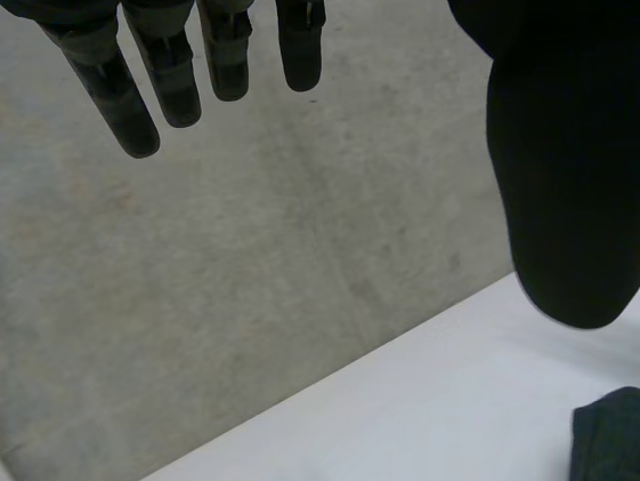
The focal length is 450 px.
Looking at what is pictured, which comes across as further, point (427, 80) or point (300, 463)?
point (427, 80)

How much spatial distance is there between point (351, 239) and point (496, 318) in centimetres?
27.5

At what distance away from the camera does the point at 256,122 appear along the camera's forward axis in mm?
703

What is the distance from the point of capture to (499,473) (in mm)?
475

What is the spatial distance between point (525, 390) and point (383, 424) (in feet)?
0.631

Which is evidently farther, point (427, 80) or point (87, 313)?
point (427, 80)

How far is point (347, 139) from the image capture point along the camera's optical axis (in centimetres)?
74.7

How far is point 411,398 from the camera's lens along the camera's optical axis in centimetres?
63.1

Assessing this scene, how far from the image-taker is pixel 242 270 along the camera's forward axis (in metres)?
0.710

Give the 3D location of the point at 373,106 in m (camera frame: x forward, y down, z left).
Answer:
(0.757, -0.223, -0.089)

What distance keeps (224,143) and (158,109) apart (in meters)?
0.106

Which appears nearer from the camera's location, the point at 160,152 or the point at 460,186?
the point at 160,152

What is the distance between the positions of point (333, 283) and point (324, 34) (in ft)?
1.329

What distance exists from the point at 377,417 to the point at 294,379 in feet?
0.581

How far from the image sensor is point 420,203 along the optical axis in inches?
31.19

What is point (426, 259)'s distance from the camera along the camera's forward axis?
0.801 meters

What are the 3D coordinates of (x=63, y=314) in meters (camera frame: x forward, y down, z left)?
(0.639, 0.108, 0.373)

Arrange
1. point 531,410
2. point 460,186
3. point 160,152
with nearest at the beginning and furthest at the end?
1. point 531,410
2. point 160,152
3. point 460,186

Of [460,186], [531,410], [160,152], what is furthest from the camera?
[460,186]

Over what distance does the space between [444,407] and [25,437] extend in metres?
0.600

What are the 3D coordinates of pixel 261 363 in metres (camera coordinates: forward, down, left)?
(0.726, 0.202, 0.095)

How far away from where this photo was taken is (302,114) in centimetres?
72.3

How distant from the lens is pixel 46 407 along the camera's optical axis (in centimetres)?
63.8
